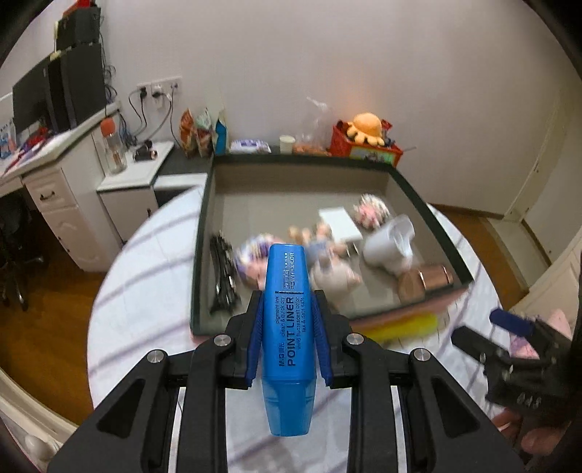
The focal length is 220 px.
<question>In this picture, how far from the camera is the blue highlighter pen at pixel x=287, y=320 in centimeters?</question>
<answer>Along the camera's viewing axis, the blue highlighter pen at pixel x=287, y=320 is 10 cm out.</answer>
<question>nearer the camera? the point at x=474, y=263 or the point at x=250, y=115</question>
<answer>Looking at the point at x=474, y=263 and the point at x=250, y=115, the camera sits closer to the point at x=474, y=263.</answer>
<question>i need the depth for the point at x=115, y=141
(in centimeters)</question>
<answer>The depth at the point at x=115, y=141 is 69 cm.</answer>
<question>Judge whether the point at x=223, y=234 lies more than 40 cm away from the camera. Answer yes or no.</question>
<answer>no</answer>
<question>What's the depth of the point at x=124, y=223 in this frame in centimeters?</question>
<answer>The point at x=124, y=223 is at a depth of 90 cm.</answer>
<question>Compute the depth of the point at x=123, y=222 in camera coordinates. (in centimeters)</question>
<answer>Measured from the camera, the point at x=123, y=222 is 89 cm away.</answer>
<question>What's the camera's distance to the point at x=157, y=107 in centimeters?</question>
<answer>Measured from the camera, the point at x=157, y=107 is 83 cm away.</answer>
